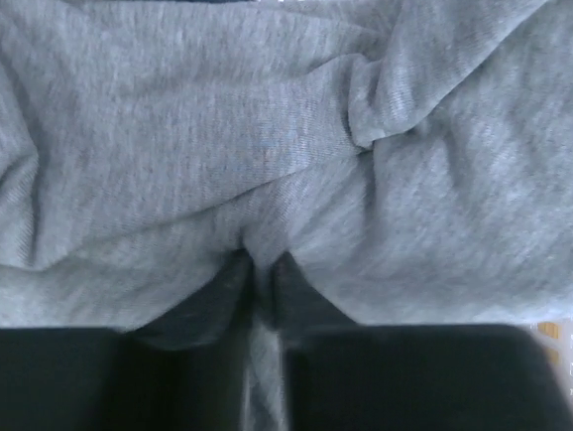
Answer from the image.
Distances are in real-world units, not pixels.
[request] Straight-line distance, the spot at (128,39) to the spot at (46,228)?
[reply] My estimate is 0.065 metres.
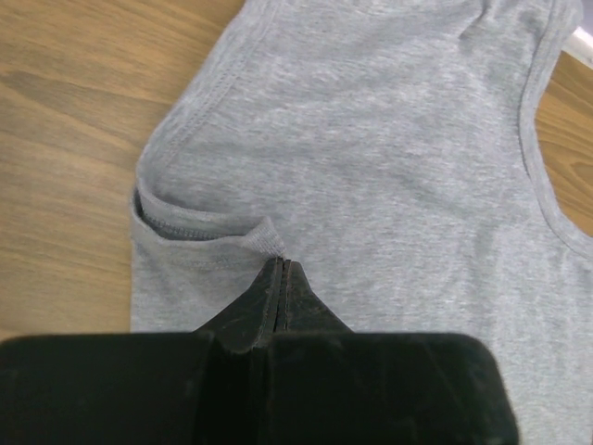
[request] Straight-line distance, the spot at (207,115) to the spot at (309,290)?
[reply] My estimate is 0.106 metres.
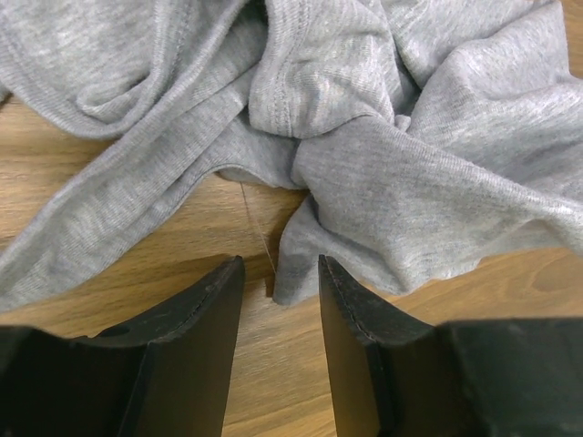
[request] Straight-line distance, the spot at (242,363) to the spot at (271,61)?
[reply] My estimate is 0.125 metres.
